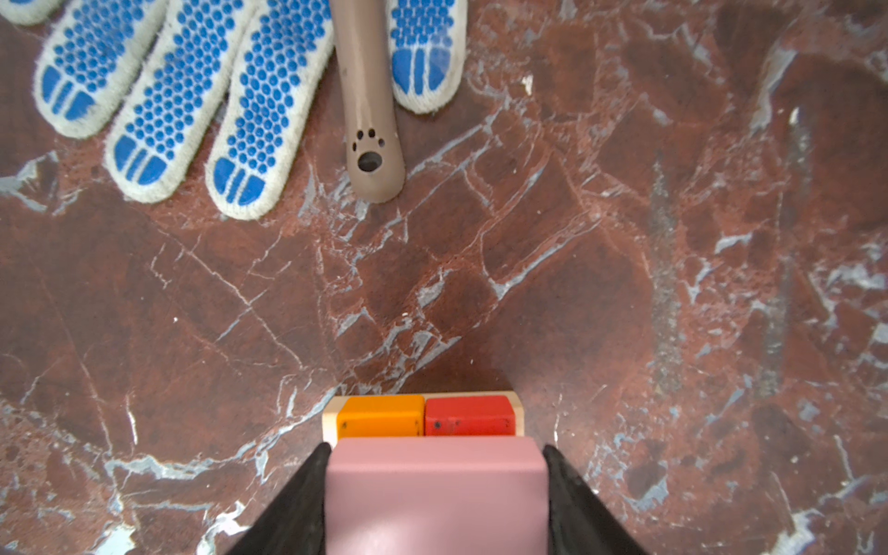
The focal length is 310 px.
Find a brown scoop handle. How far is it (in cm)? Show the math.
Location: (367, 120)
Edge pixels: (343, 102), (392, 98)
Size in the image = sqrt((392 - 343)**2 + (102 - 98)**2) = 49 px
Physical size ~ 1.8 cm
Depth = focal length * physical size / size in the image = 310 * 1.8 / 49 = 11.4 cm
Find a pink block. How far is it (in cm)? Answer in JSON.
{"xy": [437, 495], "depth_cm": 8.5}
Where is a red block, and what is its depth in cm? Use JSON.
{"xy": [469, 415], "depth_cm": 10.4}
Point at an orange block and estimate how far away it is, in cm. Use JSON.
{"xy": [381, 415], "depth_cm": 10.3}
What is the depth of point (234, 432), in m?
0.133
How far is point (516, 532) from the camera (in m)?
0.086
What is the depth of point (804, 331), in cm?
12.6
